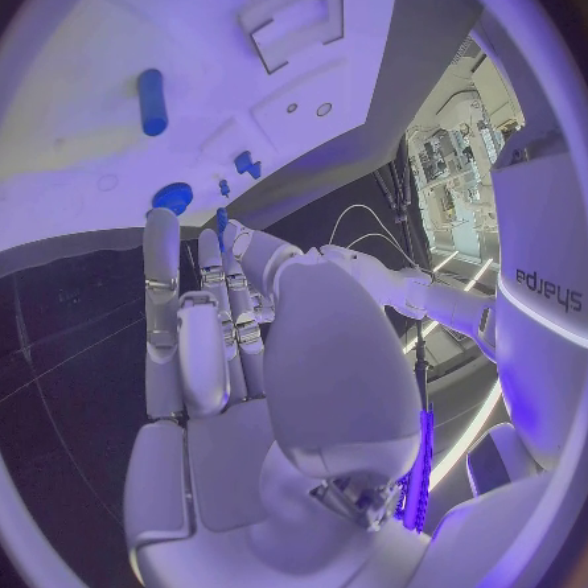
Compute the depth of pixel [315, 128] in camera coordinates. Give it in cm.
22.4cm.
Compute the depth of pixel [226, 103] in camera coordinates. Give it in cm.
12.4cm.
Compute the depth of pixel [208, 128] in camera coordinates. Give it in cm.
14.1cm.
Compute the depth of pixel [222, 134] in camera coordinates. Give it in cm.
15.8cm.
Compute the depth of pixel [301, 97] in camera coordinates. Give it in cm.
15.0cm.
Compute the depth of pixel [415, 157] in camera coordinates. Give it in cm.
234.7cm.
